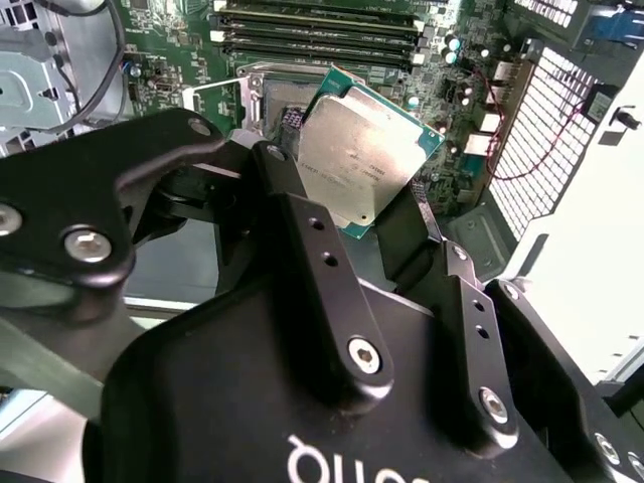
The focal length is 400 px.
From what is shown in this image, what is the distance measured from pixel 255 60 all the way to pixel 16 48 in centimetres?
15.4

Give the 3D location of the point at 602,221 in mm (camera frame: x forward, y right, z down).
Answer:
(230, 165, -11)

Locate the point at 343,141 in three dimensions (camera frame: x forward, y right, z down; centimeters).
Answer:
(14.2, 0.9, -3.5)

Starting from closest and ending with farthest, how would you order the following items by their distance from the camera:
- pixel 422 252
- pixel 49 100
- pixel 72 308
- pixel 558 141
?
pixel 72 308
pixel 422 252
pixel 558 141
pixel 49 100

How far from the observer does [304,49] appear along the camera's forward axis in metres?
0.303

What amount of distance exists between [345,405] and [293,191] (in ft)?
0.189

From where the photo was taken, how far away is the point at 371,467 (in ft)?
0.199

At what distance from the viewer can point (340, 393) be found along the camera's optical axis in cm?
6.3

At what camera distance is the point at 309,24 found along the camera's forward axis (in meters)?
0.291

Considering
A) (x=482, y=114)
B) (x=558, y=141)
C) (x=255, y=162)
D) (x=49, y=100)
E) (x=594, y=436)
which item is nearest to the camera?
(x=594, y=436)

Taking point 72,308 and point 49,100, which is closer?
point 72,308

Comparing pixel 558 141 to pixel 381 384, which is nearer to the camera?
pixel 381 384

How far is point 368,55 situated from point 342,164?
0.642ft

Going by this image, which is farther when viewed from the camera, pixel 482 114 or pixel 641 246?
pixel 482 114

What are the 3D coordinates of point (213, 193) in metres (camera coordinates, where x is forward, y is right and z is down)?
(0.114, -0.030, -0.013)

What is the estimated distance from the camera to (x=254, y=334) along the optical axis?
7.0 centimetres

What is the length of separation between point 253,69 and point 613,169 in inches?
9.85

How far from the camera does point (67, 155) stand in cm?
7.6

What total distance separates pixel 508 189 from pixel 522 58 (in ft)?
0.303

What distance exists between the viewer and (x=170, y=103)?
1.106ft

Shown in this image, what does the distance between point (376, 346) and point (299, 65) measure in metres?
0.288

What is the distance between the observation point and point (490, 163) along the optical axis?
329 mm

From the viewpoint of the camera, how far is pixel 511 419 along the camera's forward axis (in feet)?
0.240
